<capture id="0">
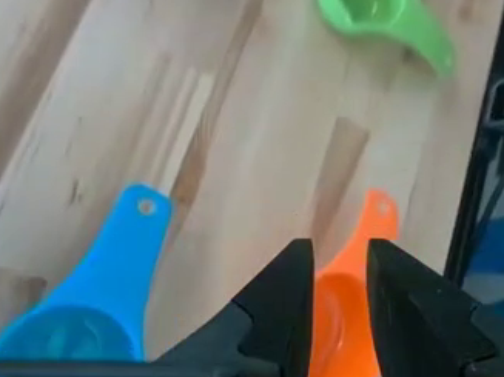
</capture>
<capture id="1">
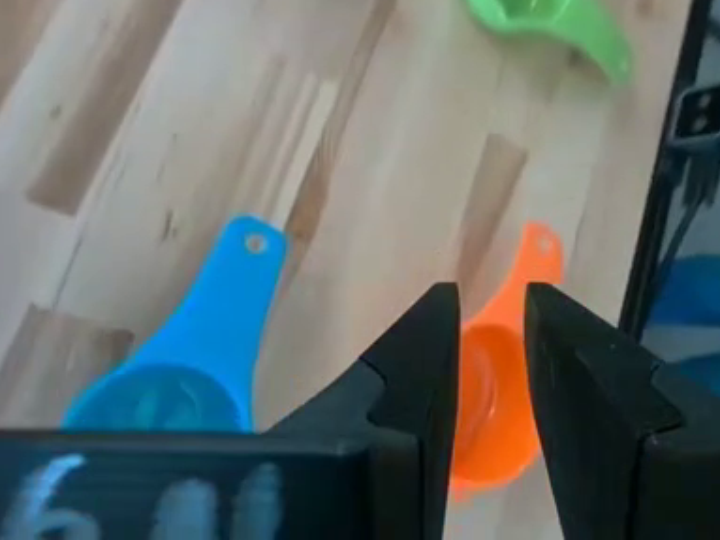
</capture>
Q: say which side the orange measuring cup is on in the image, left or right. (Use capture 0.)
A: right
